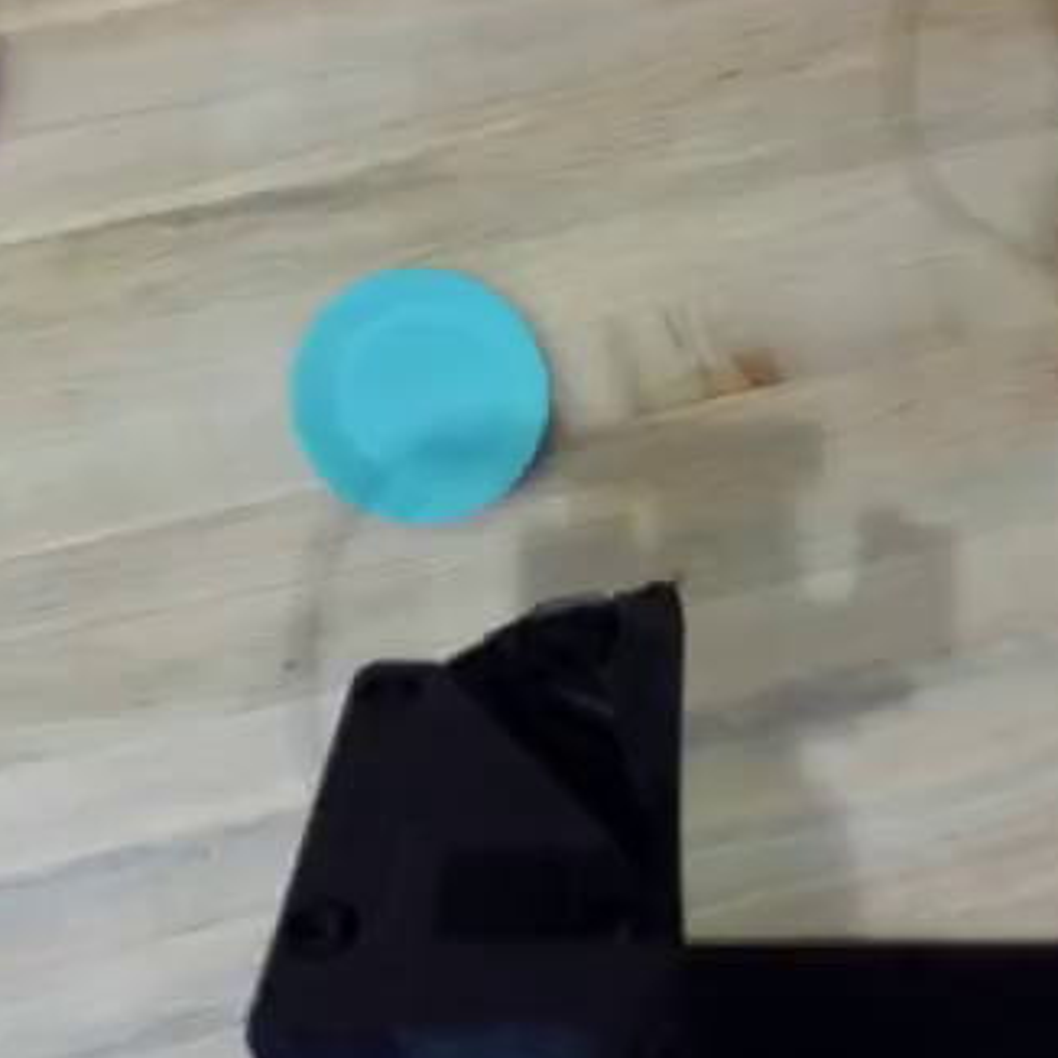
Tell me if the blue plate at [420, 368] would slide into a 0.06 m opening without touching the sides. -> no
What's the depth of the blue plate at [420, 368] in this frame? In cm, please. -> 53.8 cm
